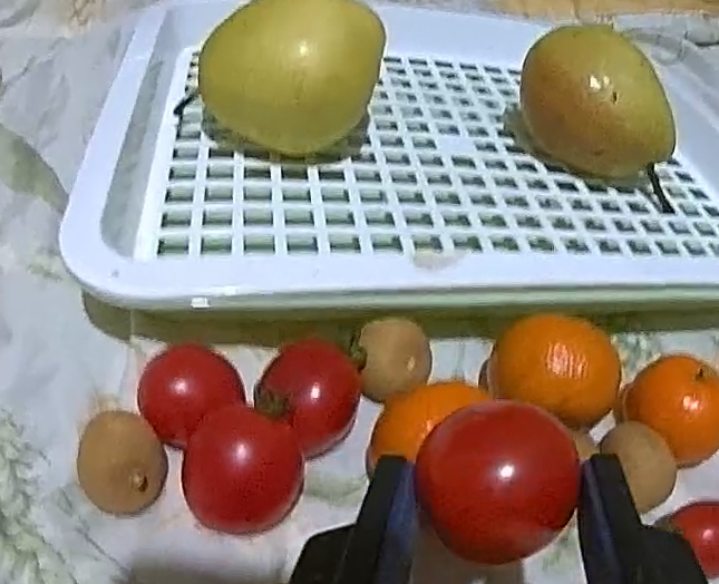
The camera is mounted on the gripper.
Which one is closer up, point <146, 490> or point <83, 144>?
point <146, 490>
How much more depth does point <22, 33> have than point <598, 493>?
10.3 inches
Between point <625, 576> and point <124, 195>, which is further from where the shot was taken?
point <124, 195>
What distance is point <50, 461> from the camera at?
6.9 inches
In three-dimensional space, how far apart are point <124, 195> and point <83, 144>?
2.7 inches
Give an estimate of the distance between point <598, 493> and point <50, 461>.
5.8 inches
